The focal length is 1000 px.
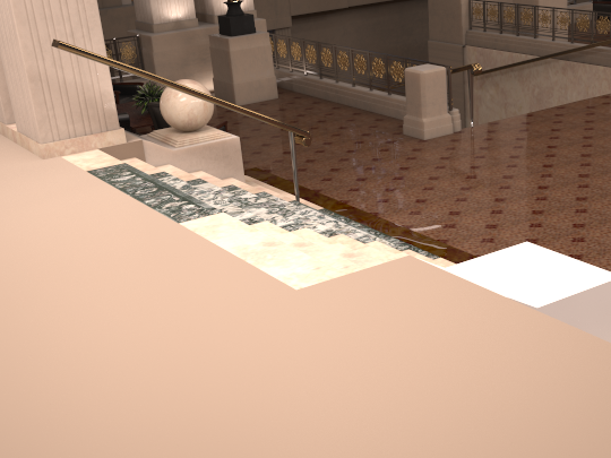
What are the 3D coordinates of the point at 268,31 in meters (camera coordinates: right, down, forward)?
(-0.83, -4.63, 24.33)

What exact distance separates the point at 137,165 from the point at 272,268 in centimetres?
339

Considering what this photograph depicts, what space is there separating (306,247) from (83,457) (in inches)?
110

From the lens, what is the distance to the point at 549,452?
3.66m

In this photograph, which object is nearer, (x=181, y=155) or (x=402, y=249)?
(x=402, y=249)

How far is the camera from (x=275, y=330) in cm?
497

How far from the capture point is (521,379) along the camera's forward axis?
4.23m

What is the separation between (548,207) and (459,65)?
963 cm

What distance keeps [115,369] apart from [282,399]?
2.98ft

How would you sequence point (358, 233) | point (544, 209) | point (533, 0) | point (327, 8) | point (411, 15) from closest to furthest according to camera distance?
point (358, 233), point (544, 209), point (533, 0), point (327, 8), point (411, 15)

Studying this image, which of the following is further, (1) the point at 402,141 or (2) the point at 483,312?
(1) the point at 402,141

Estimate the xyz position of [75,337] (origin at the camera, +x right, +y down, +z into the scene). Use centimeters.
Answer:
(-116, 55, 513)

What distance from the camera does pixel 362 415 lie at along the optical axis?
4073mm

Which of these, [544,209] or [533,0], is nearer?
[544,209]

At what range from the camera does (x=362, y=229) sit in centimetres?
883

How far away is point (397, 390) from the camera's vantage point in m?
4.24

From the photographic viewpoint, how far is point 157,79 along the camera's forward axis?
8411mm

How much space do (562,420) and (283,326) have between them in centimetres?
163

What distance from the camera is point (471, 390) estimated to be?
4.18 m

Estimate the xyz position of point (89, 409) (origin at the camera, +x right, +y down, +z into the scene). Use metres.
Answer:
(-0.93, 0.79, 4.37)

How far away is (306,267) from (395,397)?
5.54 feet

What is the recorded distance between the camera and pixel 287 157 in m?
12.0

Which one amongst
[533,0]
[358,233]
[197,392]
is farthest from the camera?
[533,0]
